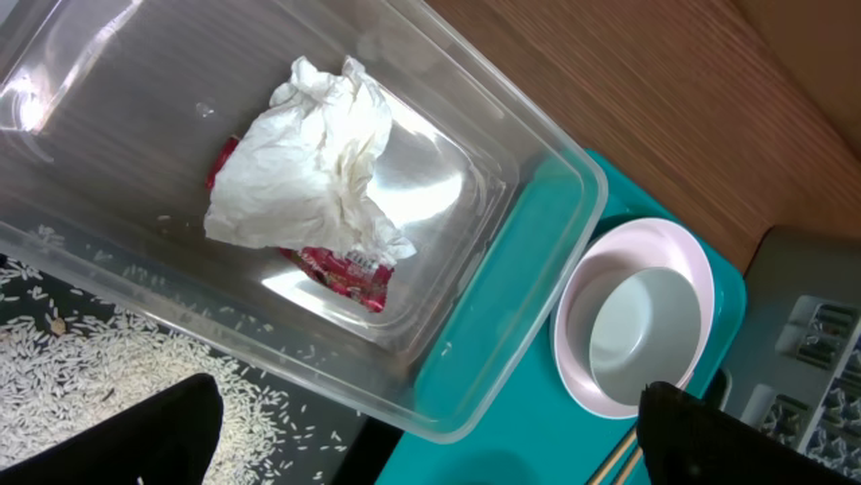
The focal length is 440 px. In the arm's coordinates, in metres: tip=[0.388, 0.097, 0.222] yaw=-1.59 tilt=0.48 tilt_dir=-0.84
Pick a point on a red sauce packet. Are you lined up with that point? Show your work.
Red sauce packet: pixel (351, 275)
Spot straight below the gripper: (320, 257)
Error right in the picture ≈ 0.019 m
Error up in the picture ≈ -0.013 m
Picture right, in the arm's axes = (cos(yaw), sin(yaw)) = (cos(-1.59), sin(-1.59)) = (-0.019, -1.000)
Picture up, in the arm's axes = (-sin(yaw), cos(yaw)) = (1.000, -0.019)
Move = error right × picture right + error up × picture up = 0.019 × (-0.019, -1.000) + (-0.013) × (1.000, -0.019) = (-0.013, -0.019) m
Goal = tip + move = (0.388, 0.097) + (-0.013, -0.019) = (0.375, 0.078) m
Length of the move = √((-0.013)² + (-0.019)²) = 0.023 m
Lined up (within 0.02 m)? 0.023 ≥ 0.02, so no
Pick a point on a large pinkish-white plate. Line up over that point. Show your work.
Large pinkish-white plate: pixel (650, 243)
Spot straight below the gripper: (320, 257)
Error right in the picture ≈ 0.296 m
Error up in the picture ≈ -0.005 m (measured in the arm's xy plane; from this camera angle, the point appears above the landing spot)
Picture right, in the arm's axes = (cos(yaw), sin(yaw)) = (cos(-1.59), sin(-1.59)) = (-0.019, -1.000)
Picture up, in the arm's axes = (-sin(yaw), cos(yaw)) = (1.000, -0.019)
Move = error right × picture right + error up × picture up = 0.296 × (-0.019, -1.000) + (-0.005) × (1.000, -0.019) = (-0.011, -0.296) m
Goal = tip + move = (0.388, 0.097) + (-0.011, -0.296) = (0.377, -0.199) m
Length of the move = √((-0.011)² + (-0.296)²) = 0.296 m
Lined up to begin with (within 0.02 m)? 0.296 ≥ 0.02, so no
